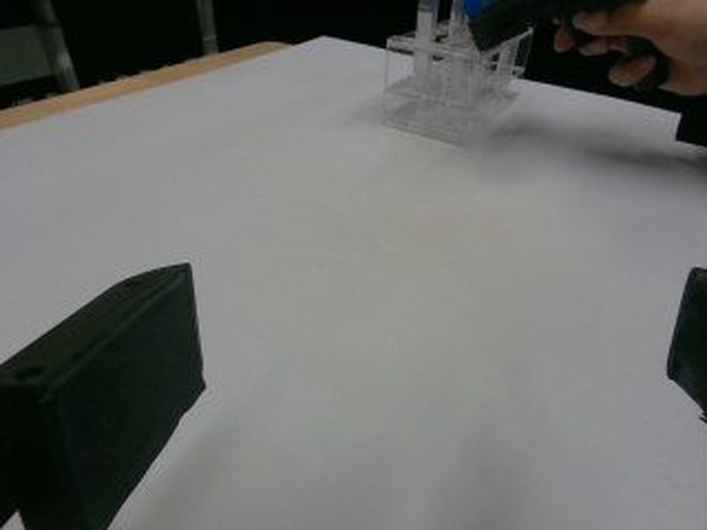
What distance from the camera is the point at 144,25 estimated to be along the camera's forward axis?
2259 mm

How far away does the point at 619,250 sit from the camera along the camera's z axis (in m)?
0.285

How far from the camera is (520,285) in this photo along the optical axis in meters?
0.256

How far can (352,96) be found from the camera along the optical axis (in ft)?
1.607

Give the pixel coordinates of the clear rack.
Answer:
(451, 93)

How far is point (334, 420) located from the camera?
7.41 inches

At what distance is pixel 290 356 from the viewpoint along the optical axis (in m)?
0.214

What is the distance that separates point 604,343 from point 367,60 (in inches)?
19.01

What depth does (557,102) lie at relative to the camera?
0.499 m

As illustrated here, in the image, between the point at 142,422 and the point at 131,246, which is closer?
the point at 142,422

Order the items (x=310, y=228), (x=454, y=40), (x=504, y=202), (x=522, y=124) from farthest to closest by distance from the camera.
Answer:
(x=522, y=124)
(x=454, y=40)
(x=504, y=202)
(x=310, y=228)

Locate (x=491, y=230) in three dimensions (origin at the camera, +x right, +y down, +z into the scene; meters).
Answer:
(0.087, -0.022, 0.298)

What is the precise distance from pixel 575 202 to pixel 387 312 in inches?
7.22

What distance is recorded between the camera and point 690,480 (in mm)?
168

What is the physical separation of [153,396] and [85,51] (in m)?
2.482

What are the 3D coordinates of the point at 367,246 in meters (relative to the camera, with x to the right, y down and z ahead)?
(0.009, -0.011, 0.282)

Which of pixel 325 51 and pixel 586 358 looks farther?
pixel 325 51

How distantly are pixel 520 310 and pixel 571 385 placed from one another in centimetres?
4.9
